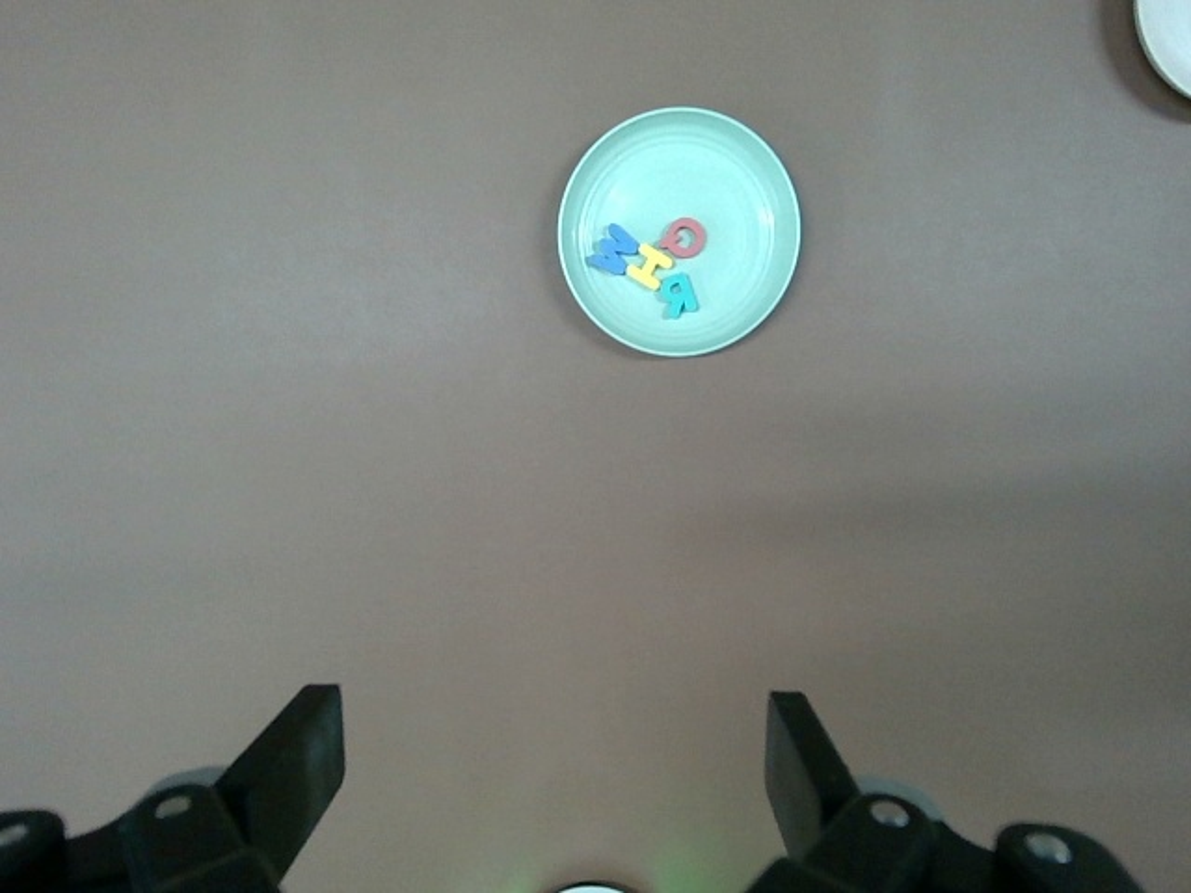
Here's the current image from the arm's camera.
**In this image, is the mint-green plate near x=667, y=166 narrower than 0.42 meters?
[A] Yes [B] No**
A

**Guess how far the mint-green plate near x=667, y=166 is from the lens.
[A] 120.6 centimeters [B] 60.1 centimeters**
B

